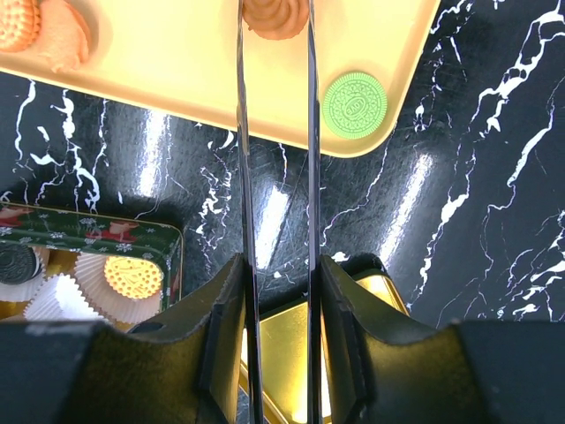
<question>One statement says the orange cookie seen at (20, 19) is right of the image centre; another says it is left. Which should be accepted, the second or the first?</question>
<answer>the second</answer>
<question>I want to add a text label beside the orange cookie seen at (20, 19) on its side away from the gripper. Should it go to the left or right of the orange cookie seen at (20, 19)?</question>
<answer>left</answer>
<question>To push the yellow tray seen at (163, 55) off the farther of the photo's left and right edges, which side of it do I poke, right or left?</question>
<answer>left</answer>
